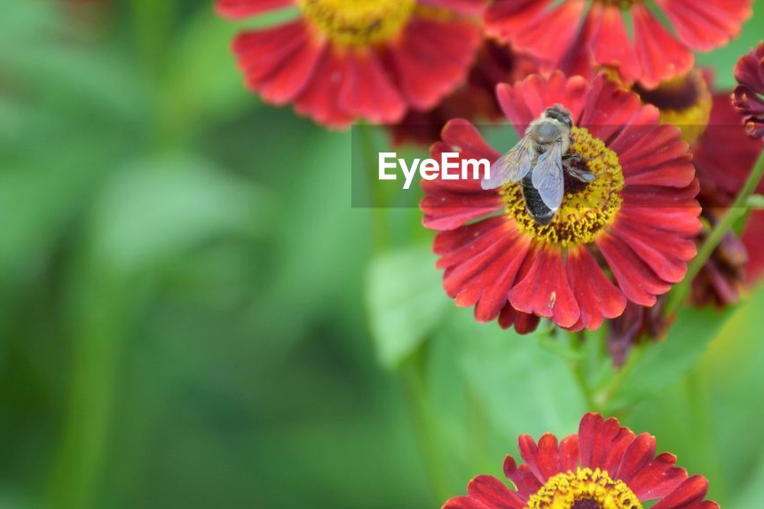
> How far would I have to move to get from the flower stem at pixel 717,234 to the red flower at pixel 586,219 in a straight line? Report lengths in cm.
1.6 cm
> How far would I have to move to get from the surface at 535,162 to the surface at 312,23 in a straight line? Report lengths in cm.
6.5 cm
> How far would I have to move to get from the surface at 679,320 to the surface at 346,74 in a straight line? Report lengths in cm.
5.8 cm
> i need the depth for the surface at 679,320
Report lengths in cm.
26.3 cm
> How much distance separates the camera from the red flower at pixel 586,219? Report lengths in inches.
9.6 in
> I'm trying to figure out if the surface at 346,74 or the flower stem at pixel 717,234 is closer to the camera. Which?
the flower stem at pixel 717,234
